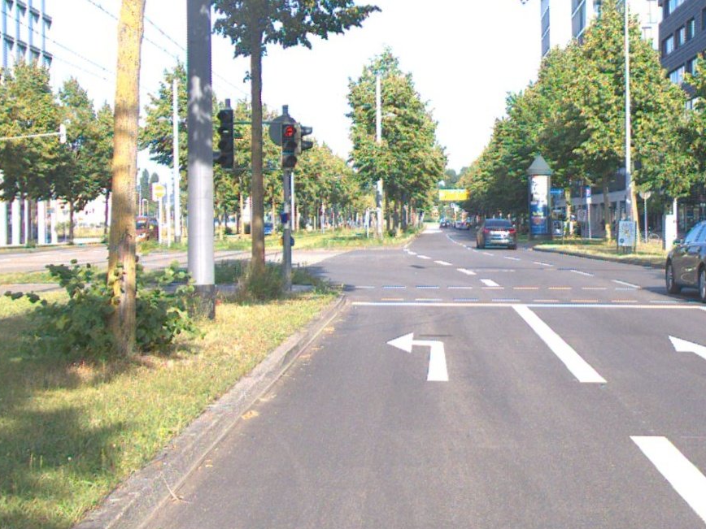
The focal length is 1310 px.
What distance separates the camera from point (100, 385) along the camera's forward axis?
10955mm

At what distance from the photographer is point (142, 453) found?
7.48 meters

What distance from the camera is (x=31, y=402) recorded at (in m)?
9.87

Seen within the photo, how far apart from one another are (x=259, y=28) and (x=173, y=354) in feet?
31.8

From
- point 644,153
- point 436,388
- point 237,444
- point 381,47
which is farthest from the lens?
point 381,47

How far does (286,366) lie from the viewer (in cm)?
1263

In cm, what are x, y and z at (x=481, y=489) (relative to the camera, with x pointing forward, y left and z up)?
(734, -72, -120)

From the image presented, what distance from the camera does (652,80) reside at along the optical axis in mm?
55504

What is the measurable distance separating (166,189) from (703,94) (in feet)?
115

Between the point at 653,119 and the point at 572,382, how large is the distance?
124 ft

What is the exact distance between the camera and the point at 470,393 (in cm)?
1118

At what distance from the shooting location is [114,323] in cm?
1210

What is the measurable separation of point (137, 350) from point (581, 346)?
5505 mm

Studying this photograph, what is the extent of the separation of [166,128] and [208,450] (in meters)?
69.1

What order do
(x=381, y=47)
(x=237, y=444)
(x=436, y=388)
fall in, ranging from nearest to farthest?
1. (x=237, y=444)
2. (x=436, y=388)
3. (x=381, y=47)

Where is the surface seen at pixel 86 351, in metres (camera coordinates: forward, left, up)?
(12.07, 2.38, -0.74)

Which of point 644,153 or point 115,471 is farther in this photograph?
point 644,153

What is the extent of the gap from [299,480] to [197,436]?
949 mm

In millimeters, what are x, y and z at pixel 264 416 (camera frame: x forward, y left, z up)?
(9990, 659, -1088)

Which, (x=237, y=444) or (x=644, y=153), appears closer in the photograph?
(x=237, y=444)

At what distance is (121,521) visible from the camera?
608 centimetres

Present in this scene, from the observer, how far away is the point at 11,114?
80.7 m

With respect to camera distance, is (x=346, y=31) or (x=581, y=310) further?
(x=346, y=31)
